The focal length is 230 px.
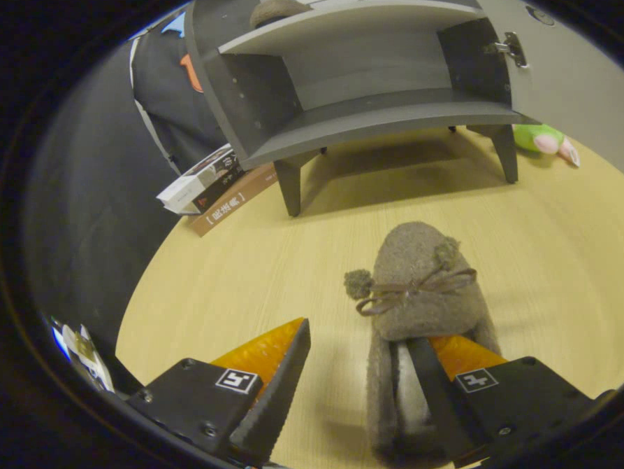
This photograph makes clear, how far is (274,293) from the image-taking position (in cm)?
25.2

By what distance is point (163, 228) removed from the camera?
0.86m

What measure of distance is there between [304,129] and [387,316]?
27.7cm

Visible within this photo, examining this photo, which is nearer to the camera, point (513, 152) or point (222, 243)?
point (513, 152)

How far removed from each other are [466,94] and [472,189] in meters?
0.19

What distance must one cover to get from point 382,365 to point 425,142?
0.50 m

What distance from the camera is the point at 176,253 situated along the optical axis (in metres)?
0.47

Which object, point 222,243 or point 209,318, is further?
point 222,243

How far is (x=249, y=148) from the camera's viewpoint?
27.0cm

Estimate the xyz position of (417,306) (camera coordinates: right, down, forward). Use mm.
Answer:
(58, 47, 113)

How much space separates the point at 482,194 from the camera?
252mm

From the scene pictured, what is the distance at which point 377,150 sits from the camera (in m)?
0.46

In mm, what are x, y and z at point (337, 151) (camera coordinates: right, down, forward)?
(57, -237, 535)

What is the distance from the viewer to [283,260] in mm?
297

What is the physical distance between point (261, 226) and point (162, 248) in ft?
1.22

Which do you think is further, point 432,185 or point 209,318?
point 432,185

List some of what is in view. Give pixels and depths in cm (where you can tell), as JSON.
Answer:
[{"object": "wooden table", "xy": [237, 272], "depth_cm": 31.4}, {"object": "grey-brown fuzzy slipper", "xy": [423, 285]}, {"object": "grey shoe cabinet", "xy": [377, 122], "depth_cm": 20.8}]

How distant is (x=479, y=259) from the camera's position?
0.18 m
